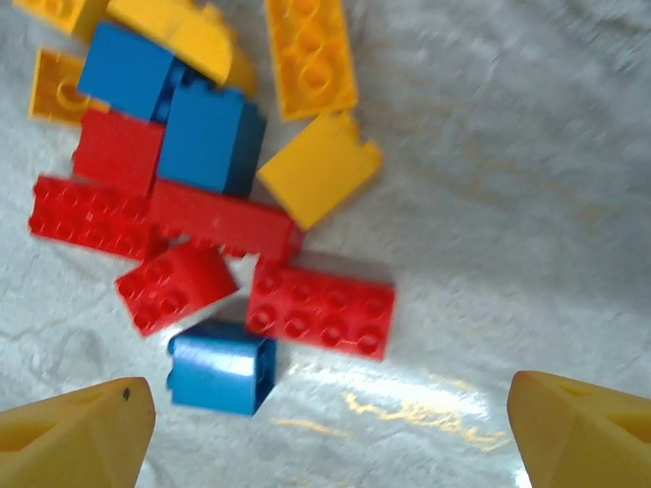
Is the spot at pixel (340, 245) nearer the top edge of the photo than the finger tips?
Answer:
Yep.
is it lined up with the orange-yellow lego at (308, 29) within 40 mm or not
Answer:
Nope.
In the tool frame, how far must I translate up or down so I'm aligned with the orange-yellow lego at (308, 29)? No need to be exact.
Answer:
8 cm up.
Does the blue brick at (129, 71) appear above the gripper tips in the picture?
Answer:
Yep.
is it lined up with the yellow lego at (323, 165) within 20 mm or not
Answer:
Nope.
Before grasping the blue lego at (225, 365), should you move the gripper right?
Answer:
Nope.
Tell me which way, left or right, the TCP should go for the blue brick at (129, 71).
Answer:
Left.
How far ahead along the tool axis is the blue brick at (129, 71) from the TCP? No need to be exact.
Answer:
11 cm.
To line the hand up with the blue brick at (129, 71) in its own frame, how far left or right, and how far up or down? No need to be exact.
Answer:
9 cm left, 7 cm up.
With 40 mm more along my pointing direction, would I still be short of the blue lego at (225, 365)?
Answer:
Yep.
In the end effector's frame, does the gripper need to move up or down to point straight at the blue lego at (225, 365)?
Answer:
Down.
